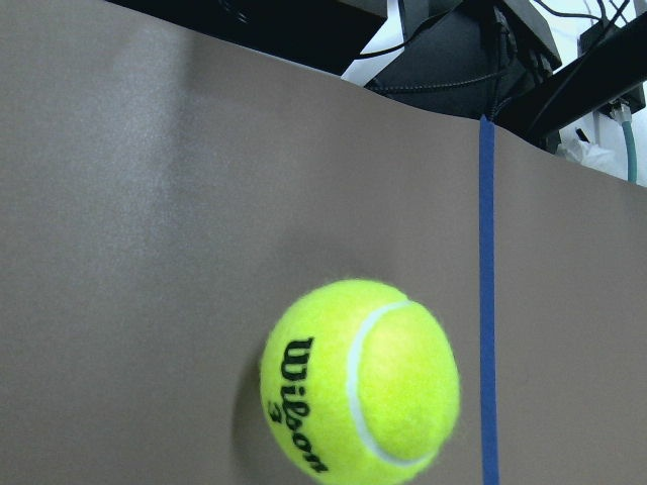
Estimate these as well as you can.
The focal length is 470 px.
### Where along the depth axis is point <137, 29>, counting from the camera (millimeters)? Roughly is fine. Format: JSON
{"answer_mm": 199}

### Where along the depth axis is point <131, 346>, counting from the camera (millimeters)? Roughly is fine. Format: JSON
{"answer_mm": 168}

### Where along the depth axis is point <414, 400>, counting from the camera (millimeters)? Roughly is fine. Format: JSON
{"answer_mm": 141}

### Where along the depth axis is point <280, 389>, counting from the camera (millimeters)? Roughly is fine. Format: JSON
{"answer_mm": 147}

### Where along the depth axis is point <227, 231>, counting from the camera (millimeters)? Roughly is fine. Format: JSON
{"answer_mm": 194}

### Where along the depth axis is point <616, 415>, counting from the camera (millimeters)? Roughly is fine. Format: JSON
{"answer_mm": 267}

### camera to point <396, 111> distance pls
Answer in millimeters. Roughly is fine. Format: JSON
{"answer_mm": 253}

